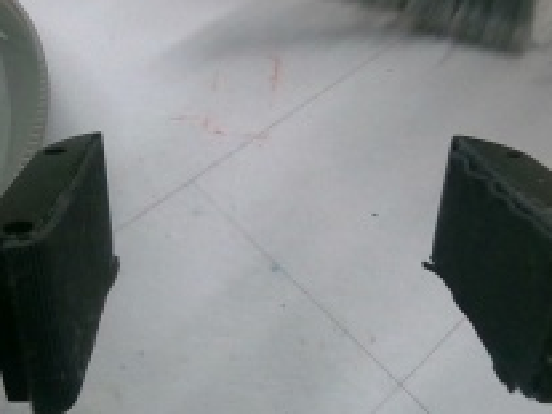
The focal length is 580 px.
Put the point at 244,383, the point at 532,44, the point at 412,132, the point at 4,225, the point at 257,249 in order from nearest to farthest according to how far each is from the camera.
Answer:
the point at 4,225, the point at 244,383, the point at 257,249, the point at 412,132, the point at 532,44

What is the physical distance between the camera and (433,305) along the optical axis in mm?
179

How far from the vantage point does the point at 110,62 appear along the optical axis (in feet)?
0.733

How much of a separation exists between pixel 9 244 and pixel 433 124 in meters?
0.177

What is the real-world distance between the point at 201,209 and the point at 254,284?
3.2cm

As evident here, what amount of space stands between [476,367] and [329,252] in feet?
0.179

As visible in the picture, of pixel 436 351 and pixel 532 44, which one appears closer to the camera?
pixel 436 351

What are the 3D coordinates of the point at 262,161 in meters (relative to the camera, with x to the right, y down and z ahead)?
(-0.005, -0.016, 0.204)

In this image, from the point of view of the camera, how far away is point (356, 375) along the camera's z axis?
16.4 centimetres

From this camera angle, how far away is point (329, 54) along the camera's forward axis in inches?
9.28

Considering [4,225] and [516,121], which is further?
[516,121]

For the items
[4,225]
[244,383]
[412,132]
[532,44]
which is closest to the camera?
[4,225]

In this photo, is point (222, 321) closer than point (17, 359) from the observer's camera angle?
No

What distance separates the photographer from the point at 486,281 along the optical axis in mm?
97

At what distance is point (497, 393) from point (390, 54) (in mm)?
136

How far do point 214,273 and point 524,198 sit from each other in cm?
10.8

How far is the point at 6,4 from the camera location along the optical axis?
0.216 metres

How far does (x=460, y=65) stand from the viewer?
23.9 centimetres

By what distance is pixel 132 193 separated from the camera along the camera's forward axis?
7.54 inches

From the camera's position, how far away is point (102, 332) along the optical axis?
0.538 ft

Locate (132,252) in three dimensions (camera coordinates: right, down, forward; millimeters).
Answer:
(-45, 14, 179)

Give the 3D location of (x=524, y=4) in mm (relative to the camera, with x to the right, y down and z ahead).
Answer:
(96, -79, 235)
